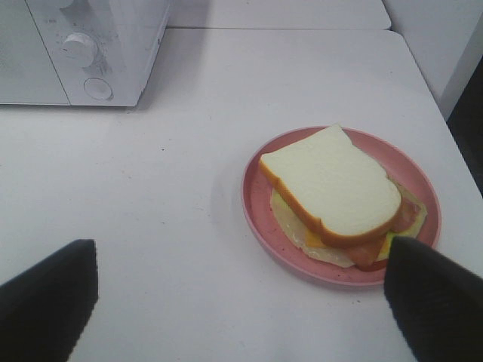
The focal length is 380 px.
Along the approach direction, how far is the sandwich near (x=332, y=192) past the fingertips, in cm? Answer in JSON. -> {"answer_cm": 23.7}
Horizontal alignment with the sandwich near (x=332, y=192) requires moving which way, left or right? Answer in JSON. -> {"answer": "right"}
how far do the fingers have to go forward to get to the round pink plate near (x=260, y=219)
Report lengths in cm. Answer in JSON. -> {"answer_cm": 26.4}
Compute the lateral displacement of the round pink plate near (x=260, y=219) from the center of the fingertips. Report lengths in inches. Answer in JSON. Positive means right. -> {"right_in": 1.0}
